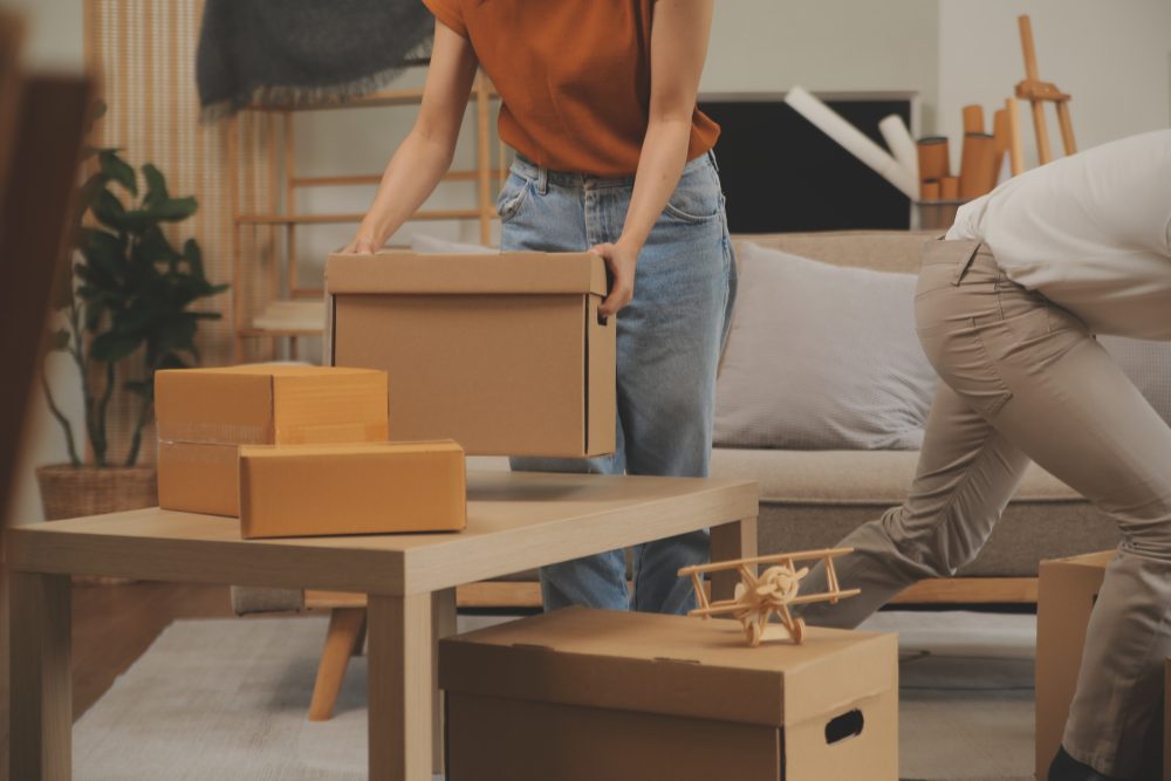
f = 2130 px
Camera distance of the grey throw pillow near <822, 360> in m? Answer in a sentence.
The grey throw pillow near <822, 360> appears at a camera distance of 3.93 meters.
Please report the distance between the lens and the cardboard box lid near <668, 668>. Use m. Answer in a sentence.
The range from the camera to the cardboard box lid near <668, 668> is 2.16 meters.
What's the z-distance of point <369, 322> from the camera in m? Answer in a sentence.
From the viewpoint of this photo, point <369, 322> is 2.37 meters away.
